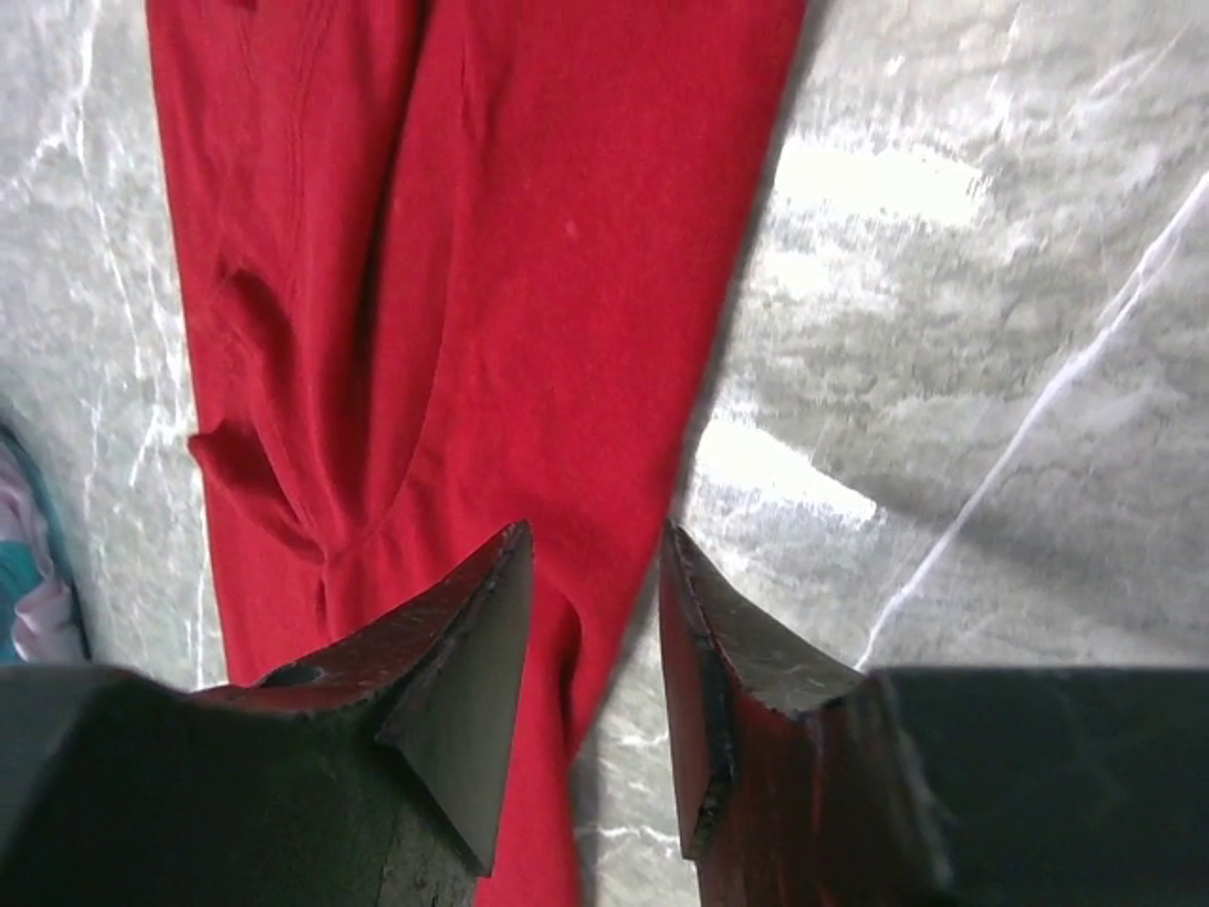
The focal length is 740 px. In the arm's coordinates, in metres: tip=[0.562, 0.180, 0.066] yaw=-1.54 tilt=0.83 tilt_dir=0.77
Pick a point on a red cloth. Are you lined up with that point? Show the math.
Red cloth: at (459, 216)
Where the gripper would land if lowered straight down: (708, 479)
Gap right in the image ~ -0.070 m
Gap up in the image ~ 0.062 m
Image right, in the arm's axes = (cos(yaw), sin(yaw)) = (cos(-1.54), sin(-1.54)) = (0.031, -1.000)
Image up, in the arm's axes = (-sin(yaw), cos(yaw)) = (1.000, 0.031)
Move = gap right * image right + gap up * image up = -0.070 * (0.031, -1.000) + 0.062 * (1.000, 0.031) = (0.060, 0.072) m
Goal = tip + move = (0.562, 0.180) + (0.060, 0.072) = (0.622, 0.252) m
Distance to move = sqrt(0.060**2 + 0.072**2) = 0.094 m
Lined up (within 0.02 m)? 0.094 >= 0.02, so no
